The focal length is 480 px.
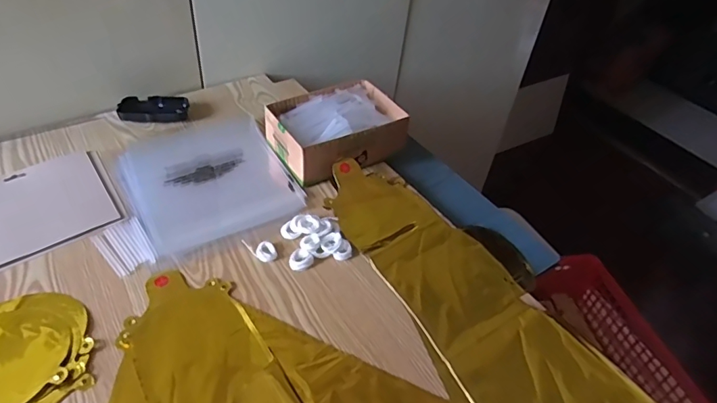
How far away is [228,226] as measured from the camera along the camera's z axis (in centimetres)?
61.7

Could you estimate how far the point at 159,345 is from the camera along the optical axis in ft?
1.601

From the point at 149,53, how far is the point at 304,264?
46.6 centimetres

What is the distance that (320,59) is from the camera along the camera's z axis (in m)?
0.992

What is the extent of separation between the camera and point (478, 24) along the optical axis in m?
1.426

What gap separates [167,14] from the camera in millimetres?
747

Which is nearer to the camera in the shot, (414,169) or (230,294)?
(230,294)

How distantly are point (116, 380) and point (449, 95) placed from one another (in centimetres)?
127.4

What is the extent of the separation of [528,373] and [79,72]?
0.752 meters

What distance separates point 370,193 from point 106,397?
1.287 ft

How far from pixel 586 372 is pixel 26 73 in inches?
33.02

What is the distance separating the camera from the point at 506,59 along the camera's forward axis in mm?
1540

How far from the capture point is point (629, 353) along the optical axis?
3.251 feet

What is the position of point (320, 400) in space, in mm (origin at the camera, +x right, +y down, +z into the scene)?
(-38, 192, 475)

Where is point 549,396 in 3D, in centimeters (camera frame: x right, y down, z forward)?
(18.8, 19.2, 50.4)

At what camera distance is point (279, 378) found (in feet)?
1.584

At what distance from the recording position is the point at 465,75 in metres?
1.494

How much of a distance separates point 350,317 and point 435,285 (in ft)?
0.364

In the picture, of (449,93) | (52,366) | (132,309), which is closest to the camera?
(52,366)

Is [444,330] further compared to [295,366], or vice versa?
[444,330]

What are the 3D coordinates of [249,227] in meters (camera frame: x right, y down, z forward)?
(-0.143, 0.033, 0.617)

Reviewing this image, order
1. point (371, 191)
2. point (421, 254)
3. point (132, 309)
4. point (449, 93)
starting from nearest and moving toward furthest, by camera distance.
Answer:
point (132, 309)
point (421, 254)
point (371, 191)
point (449, 93)
